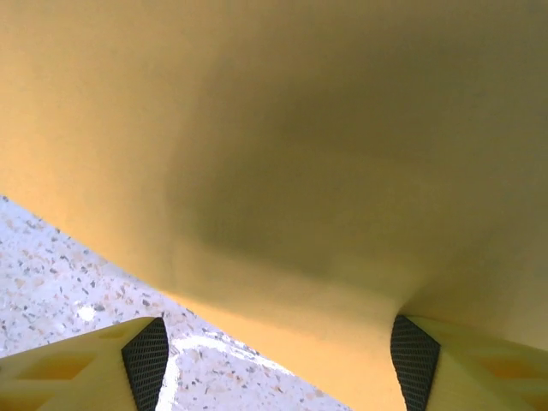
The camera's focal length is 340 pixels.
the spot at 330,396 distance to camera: 11 cm
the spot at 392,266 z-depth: 9 cm
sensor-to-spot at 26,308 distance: 13 cm
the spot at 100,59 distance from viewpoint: 9 cm
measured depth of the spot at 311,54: 7 cm
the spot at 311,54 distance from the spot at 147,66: 4 cm
